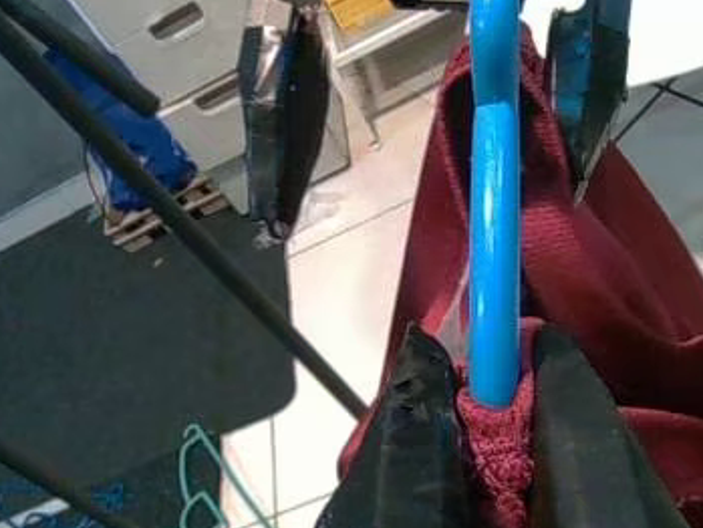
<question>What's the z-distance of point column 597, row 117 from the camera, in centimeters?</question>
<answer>18.1 centimeters</answer>
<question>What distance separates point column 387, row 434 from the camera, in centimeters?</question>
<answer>7.7 centimeters</answer>
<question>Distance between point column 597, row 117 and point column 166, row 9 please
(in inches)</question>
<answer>56.1 inches</answer>
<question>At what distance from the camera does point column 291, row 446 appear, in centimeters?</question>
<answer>117.8 centimeters</answer>
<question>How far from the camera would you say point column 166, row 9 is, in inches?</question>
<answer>58.5 inches</answer>
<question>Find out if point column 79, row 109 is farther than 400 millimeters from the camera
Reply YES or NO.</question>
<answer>YES</answer>
